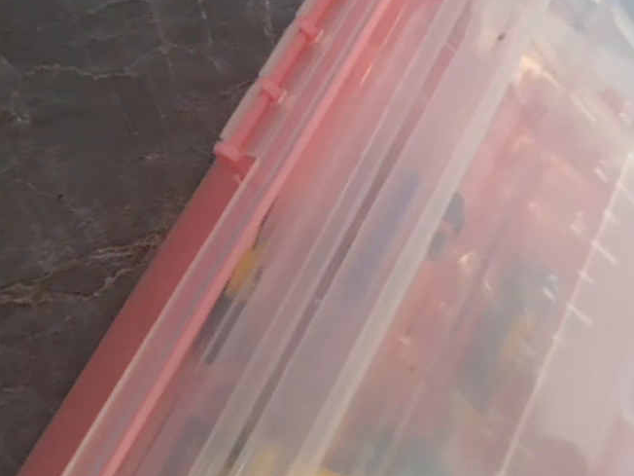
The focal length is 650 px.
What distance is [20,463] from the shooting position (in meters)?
0.183

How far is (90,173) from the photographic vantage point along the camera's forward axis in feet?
0.609

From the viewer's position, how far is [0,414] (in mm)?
180

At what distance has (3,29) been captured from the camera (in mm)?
173

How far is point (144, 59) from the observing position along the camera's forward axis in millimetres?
190

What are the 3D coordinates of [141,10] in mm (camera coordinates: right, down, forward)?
(-52, -63, 188)

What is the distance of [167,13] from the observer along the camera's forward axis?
19.2 cm

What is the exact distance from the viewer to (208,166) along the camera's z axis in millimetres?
200

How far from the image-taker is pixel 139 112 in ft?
0.625

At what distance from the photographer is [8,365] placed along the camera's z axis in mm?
180
